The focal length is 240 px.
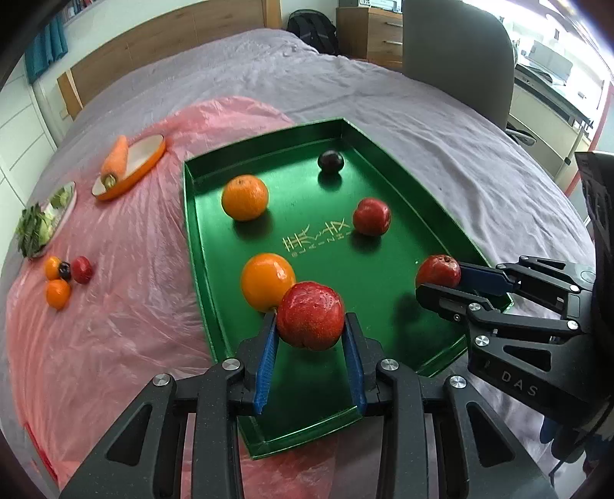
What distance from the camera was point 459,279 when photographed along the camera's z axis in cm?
13.9

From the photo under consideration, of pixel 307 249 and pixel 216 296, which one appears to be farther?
pixel 307 249

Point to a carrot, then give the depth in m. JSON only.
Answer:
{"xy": [117, 159], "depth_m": 0.280}

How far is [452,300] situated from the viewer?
0.12 metres

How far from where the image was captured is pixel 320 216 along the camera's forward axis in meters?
0.22

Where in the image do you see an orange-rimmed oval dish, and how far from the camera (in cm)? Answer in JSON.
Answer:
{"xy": [150, 154], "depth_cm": 31.3}

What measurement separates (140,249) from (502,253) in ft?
1.27

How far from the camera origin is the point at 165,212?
22.6cm

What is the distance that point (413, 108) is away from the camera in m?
0.37

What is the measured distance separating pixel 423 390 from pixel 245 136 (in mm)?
352

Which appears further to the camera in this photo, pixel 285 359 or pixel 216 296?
pixel 216 296

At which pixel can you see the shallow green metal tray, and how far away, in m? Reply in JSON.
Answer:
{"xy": [388, 319], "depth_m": 0.169}

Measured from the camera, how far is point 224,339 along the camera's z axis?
162 millimetres

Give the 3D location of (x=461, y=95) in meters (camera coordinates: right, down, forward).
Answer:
(0.419, -0.449, 0.424)

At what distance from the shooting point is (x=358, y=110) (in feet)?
1.17

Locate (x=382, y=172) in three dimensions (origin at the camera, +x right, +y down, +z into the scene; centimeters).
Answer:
(8.7, -10.0, 25.1)

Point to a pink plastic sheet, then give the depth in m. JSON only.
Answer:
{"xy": [127, 246], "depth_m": 0.209}

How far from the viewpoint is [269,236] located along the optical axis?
8.33 inches

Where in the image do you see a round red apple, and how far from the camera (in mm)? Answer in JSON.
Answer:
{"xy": [310, 316], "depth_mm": 99}

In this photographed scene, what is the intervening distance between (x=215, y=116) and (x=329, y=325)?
15.20 inches

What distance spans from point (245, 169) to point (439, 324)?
265mm

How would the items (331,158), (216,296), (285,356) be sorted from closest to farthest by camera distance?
(285,356) < (216,296) < (331,158)
